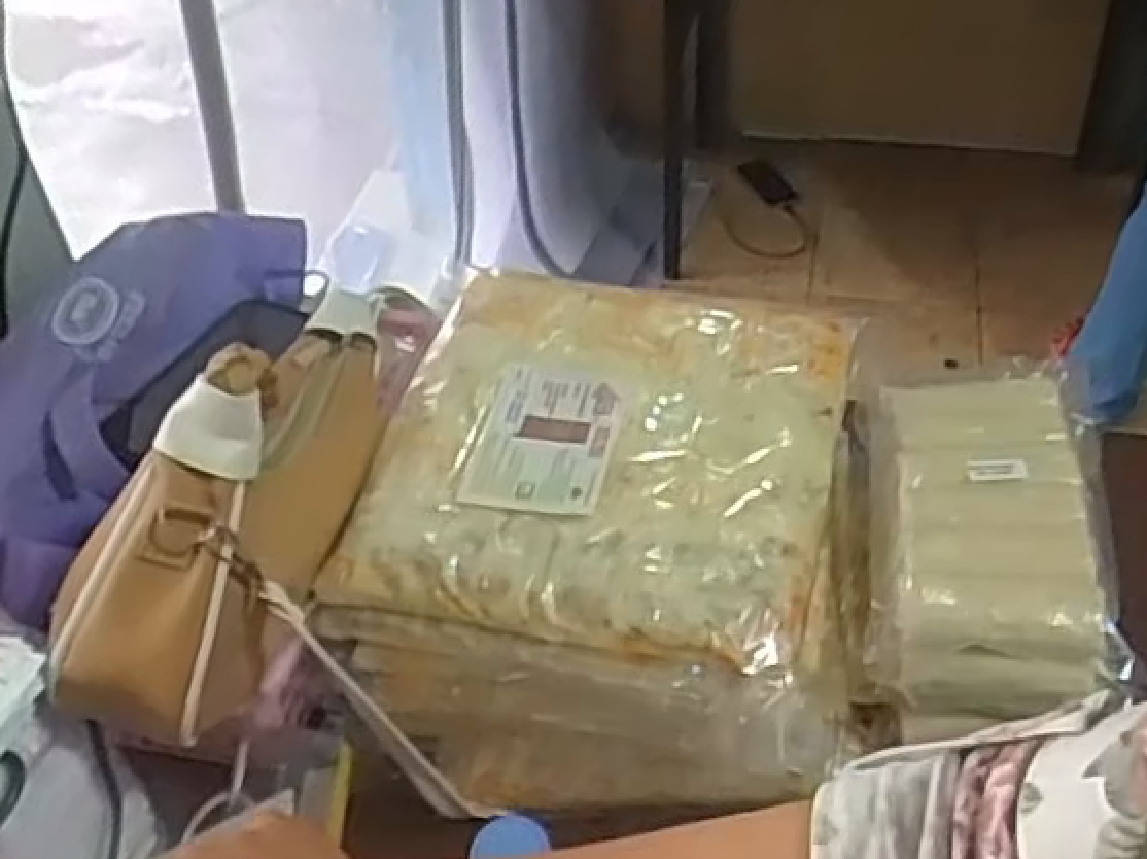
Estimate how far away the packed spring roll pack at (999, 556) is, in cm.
70.9
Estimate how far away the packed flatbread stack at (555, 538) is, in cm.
71.8
